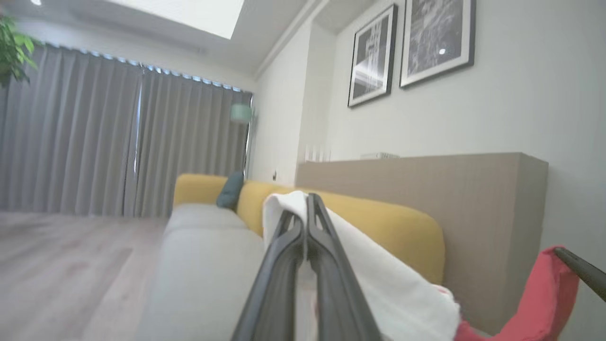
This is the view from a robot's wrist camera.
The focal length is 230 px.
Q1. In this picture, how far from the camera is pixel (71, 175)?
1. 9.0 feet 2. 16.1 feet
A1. 1

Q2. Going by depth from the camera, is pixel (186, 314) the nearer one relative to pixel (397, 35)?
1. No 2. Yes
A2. 2

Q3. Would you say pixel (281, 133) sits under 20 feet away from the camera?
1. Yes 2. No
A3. 1

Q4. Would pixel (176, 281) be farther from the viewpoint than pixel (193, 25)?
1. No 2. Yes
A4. 1

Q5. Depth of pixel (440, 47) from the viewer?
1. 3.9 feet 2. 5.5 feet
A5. 1

